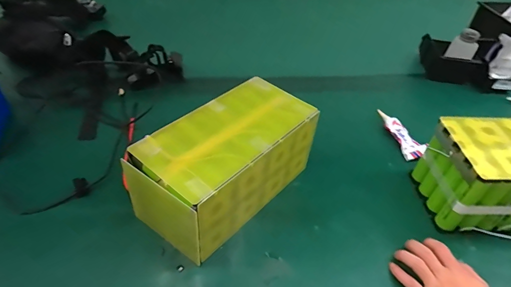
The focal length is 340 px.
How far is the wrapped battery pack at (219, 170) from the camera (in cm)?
55.7
